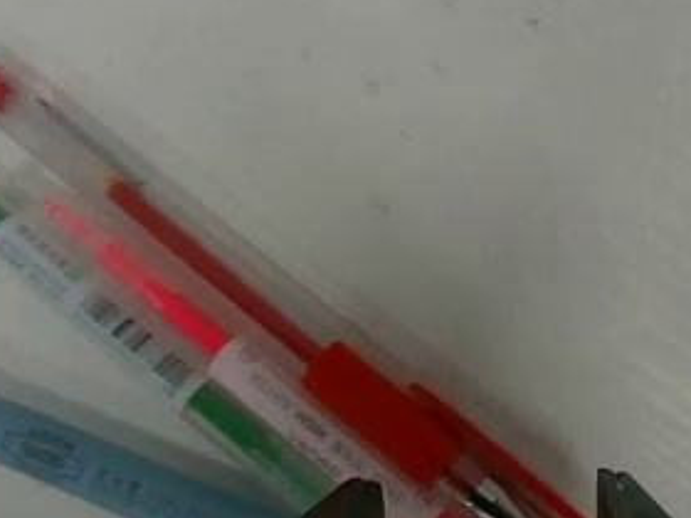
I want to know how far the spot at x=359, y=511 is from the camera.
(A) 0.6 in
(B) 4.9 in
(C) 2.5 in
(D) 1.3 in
(B)

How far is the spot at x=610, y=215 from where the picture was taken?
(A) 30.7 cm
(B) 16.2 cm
(B)

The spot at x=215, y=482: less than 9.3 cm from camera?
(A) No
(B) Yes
(A)

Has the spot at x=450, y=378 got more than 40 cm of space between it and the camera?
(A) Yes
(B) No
(B)

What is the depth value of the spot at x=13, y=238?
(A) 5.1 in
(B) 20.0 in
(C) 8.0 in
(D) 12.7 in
(C)

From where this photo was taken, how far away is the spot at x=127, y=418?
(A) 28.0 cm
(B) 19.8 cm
(B)

